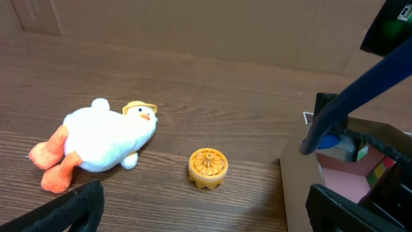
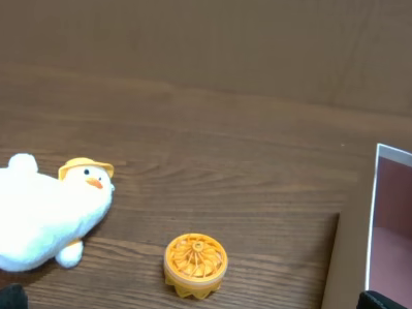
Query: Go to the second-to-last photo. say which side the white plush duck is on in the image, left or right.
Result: left
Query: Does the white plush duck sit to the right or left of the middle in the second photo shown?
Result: left
